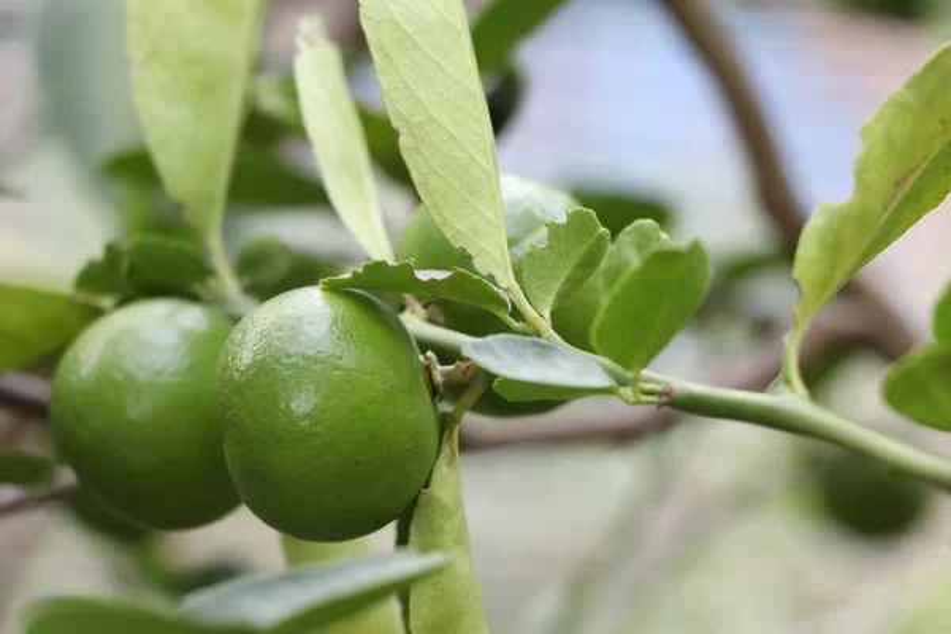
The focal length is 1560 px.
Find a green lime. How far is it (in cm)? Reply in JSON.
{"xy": [325, 414], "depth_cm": 26.5}
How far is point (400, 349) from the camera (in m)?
0.273
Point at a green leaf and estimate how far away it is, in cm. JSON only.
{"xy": [338, 138], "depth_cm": 31.4}
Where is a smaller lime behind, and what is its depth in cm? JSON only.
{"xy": [146, 414], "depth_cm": 30.0}
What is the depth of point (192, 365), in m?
0.305
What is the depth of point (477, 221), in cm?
27.6
